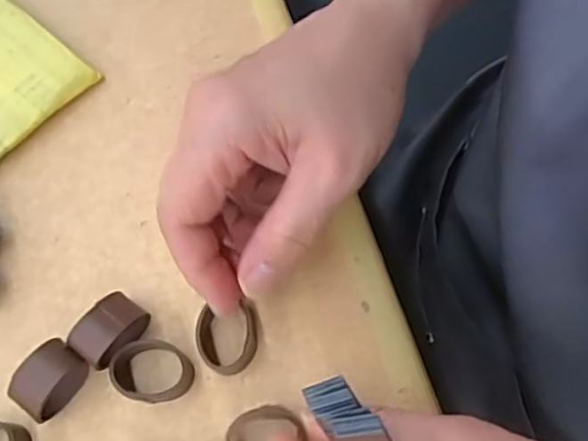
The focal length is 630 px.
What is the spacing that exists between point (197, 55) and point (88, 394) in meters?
0.180

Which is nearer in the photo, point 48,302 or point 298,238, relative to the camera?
point 298,238

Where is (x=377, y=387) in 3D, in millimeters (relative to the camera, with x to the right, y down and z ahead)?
(37, 73, 275)

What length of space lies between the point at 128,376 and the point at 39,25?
0.640 feet

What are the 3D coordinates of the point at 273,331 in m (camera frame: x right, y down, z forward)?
(-0.009, 0.050, 0.286)

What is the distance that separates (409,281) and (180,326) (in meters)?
0.192

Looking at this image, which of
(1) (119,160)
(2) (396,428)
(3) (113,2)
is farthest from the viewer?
(3) (113,2)

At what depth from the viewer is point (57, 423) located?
27.5 cm

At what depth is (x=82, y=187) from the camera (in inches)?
12.40

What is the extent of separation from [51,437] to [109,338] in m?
0.054

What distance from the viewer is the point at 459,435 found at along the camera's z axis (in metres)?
0.220

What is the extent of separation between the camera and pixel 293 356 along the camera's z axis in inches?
11.12

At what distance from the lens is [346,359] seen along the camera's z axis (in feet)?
0.923

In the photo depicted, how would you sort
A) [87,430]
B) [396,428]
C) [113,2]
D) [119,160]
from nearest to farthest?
1. [396,428]
2. [87,430]
3. [119,160]
4. [113,2]

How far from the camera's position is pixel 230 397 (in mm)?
277

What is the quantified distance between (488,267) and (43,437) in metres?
0.236

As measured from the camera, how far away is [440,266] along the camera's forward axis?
38.6 centimetres

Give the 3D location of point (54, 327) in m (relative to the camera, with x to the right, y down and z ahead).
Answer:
(-0.109, 0.049, 0.291)

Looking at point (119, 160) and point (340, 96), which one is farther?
point (119, 160)

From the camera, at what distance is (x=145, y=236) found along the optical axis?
304 mm

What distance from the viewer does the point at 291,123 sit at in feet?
0.781

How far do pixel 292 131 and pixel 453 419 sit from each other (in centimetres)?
12.2
